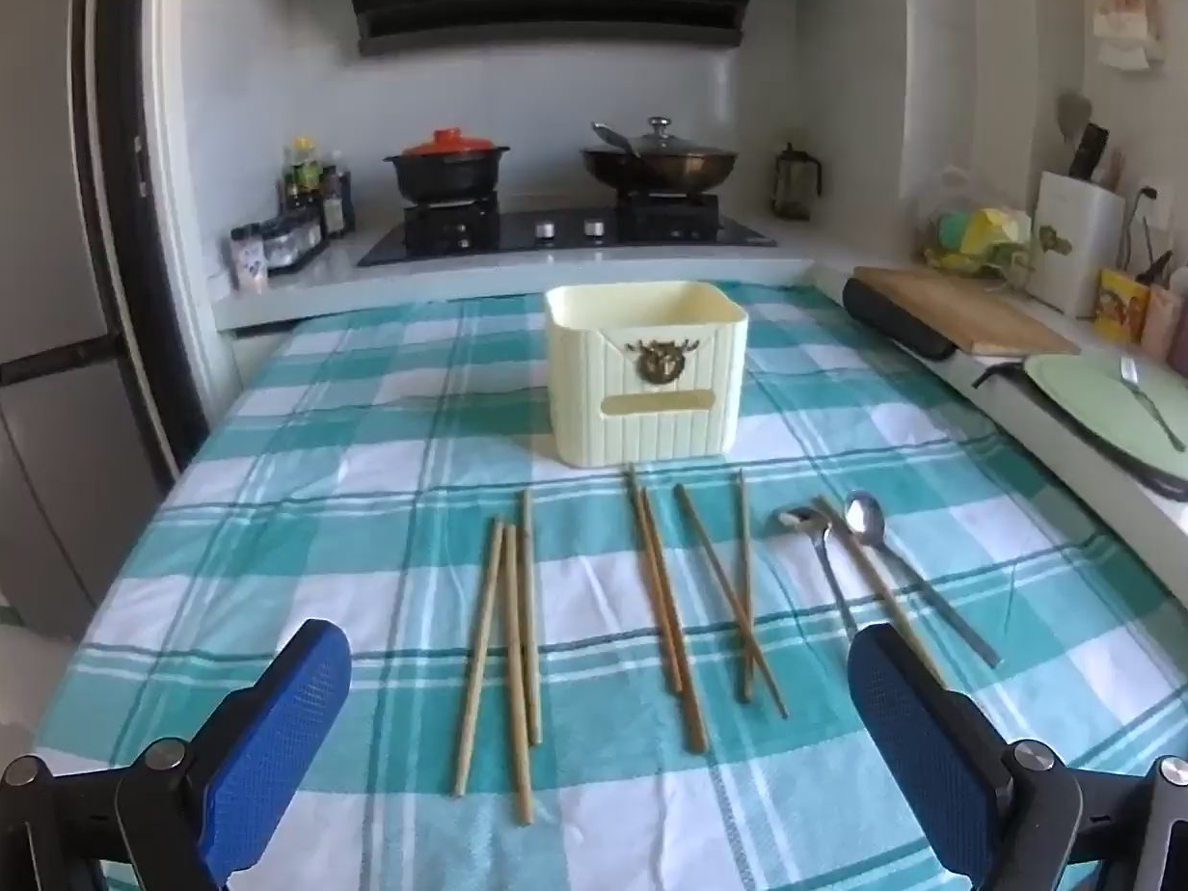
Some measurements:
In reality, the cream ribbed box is 6in wide.
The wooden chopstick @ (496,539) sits 17in from the camera.
